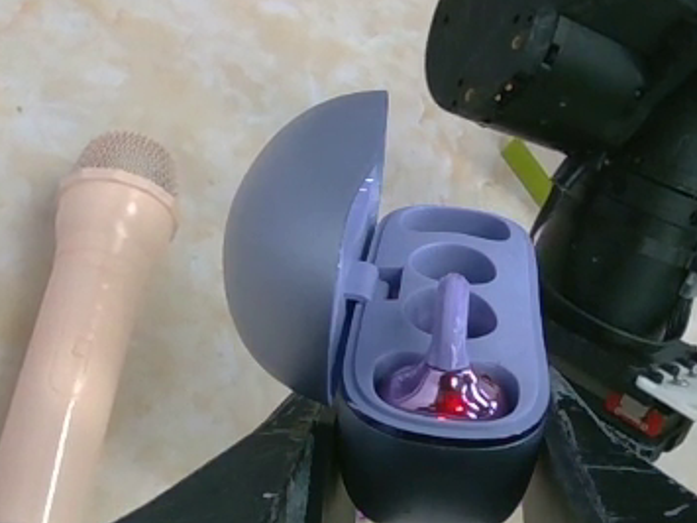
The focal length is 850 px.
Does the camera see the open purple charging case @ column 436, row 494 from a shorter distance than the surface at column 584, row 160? yes
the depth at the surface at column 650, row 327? around 291 mm
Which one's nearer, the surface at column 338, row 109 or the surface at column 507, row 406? the surface at column 507, row 406
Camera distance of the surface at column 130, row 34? around 457 mm
